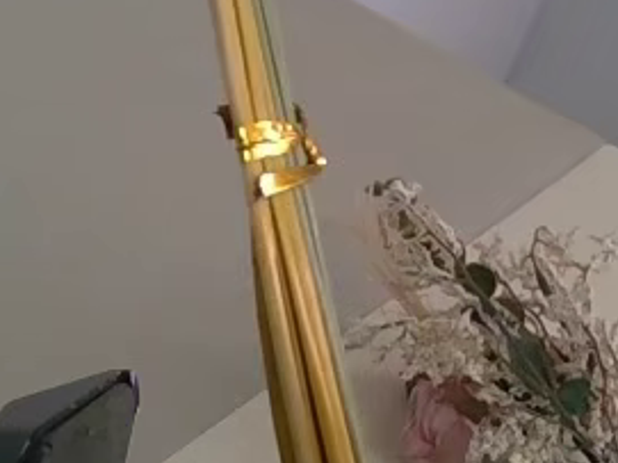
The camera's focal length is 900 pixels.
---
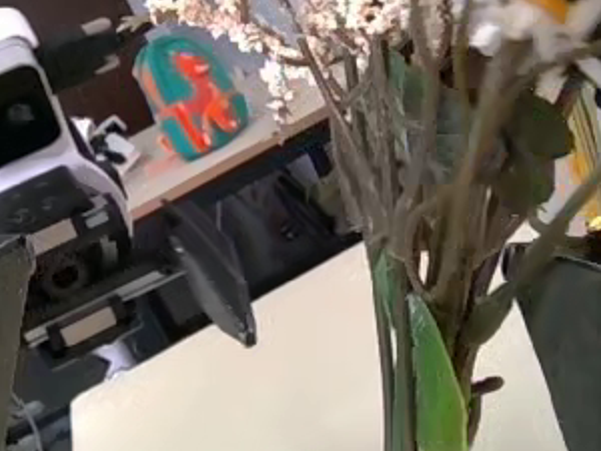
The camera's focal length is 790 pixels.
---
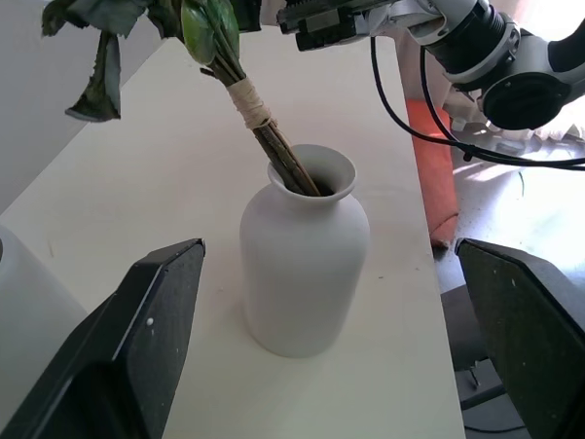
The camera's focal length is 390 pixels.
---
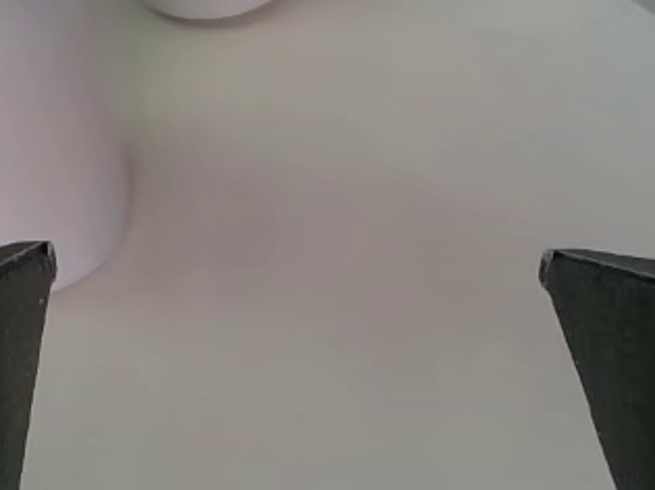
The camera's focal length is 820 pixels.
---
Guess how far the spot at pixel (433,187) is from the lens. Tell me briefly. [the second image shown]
Around 12.5 cm.
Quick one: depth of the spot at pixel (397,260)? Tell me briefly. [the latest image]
The depth is 29.3 cm.
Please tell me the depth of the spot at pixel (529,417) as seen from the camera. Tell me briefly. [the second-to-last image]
Around 7.3 cm.
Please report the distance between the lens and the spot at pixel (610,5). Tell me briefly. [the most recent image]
About 38.7 cm from the camera.
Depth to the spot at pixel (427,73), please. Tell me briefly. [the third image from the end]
I'd say 11.0 cm.
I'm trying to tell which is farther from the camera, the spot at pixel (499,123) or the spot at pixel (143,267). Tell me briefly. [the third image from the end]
The more distant is the spot at pixel (143,267).
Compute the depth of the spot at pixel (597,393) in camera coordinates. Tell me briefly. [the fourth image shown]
The spot at pixel (597,393) sits about 9.7 cm away.
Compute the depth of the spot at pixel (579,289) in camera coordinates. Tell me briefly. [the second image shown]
Looks like 9.1 cm.
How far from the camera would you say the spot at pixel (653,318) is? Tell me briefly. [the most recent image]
The camera is 8.4 cm from the spot at pixel (653,318).
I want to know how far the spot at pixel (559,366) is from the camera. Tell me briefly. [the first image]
Estimated at 33.0 cm.
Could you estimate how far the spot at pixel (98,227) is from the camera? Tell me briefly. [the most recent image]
27.0 cm or so.
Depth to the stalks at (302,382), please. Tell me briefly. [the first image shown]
Roughly 9.2 cm.
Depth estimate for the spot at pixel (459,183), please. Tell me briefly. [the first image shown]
That's 59.3 cm.
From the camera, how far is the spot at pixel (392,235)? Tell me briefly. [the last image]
About 30.1 cm from the camera.
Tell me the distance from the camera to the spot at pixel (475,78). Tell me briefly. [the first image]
That's 78.3 cm.
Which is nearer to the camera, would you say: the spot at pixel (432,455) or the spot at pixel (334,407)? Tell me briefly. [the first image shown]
The spot at pixel (334,407) is closest.
